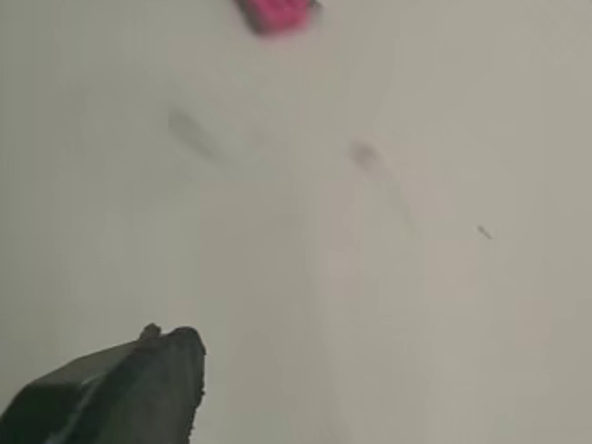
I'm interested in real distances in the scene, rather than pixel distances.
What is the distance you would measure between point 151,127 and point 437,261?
0.087 m

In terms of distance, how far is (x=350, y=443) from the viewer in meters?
0.171

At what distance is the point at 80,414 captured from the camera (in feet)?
0.224

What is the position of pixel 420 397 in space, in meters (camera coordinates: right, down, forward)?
(0.032, 0.046, 0.182)

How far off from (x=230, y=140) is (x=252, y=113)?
1.2cm

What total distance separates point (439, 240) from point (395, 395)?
0.051 meters

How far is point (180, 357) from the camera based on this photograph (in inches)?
3.71

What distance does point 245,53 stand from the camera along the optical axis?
222mm

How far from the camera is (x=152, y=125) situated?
0.200 meters

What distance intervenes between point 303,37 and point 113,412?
179 mm

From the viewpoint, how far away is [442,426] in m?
0.179

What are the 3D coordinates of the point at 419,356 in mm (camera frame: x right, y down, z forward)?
(33, 36, 188)

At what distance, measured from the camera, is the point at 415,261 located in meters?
0.203

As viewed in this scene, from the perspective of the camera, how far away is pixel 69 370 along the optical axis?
0.264 feet

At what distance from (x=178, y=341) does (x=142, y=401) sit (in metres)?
0.017

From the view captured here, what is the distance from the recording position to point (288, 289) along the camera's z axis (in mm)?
187

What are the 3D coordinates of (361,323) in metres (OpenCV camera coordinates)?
(0.017, 0.027, 0.188)
